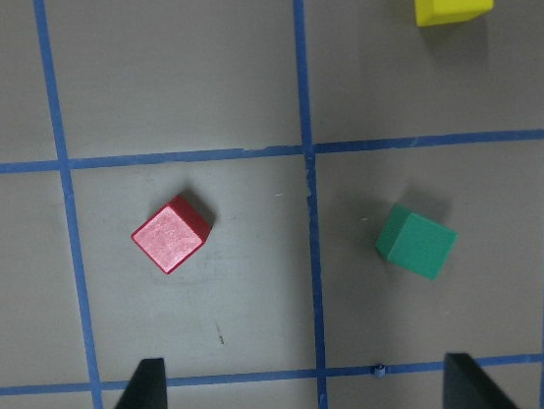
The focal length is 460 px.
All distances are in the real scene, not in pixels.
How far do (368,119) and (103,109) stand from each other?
0.25 metres

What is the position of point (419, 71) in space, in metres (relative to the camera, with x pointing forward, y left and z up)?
(0.433, -0.140, 0.126)

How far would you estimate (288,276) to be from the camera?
18.37 inches

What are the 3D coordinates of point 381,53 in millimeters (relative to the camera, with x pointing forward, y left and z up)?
(429, -103, 142)

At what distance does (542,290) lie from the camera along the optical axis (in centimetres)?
47.6

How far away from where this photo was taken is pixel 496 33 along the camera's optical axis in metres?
0.43

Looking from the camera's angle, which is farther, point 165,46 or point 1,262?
point 1,262

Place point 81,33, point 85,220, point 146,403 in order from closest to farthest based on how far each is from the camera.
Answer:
point 146,403, point 81,33, point 85,220

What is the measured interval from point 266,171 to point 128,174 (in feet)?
0.45

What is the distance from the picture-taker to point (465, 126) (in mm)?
443

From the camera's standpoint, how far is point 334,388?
49.1cm

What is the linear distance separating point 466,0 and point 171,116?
0.908 ft

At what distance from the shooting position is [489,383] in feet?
0.41

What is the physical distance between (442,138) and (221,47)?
0.751ft

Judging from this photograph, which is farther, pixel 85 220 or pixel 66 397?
pixel 66 397

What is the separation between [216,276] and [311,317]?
0.353 ft

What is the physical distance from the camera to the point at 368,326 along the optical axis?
1.570ft

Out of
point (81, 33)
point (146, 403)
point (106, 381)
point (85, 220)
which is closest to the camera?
point (146, 403)

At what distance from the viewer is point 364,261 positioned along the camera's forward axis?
1.526 ft

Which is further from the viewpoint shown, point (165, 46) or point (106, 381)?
point (106, 381)

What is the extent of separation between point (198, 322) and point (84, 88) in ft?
0.84

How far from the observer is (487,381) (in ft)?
0.41

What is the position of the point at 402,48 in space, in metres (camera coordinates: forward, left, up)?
(0.429, -0.122, 0.146)
